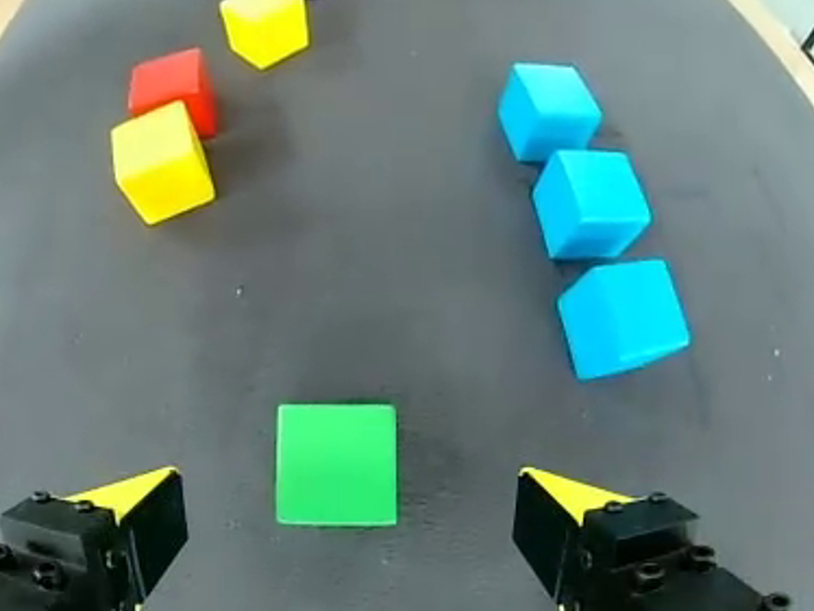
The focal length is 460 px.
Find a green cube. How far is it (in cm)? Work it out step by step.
Position in the image: (336, 449)
Endpoints: (277, 465), (395, 465)
Size in pixels = 395 - 277 = 118 px
Real size ≈ 2.8 cm
Distance from the camera = focal length * real size / size in pixels = 460 * 2.8 / 118 = 10.9 cm
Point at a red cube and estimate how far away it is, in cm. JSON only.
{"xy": [175, 79], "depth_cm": 15.5}
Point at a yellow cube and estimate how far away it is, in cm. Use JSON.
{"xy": [157, 151], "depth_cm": 14.1}
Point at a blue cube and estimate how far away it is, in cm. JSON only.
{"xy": [621, 314], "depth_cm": 12.1}
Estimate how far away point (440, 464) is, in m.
0.136
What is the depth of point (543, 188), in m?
0.158
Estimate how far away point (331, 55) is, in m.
0.199
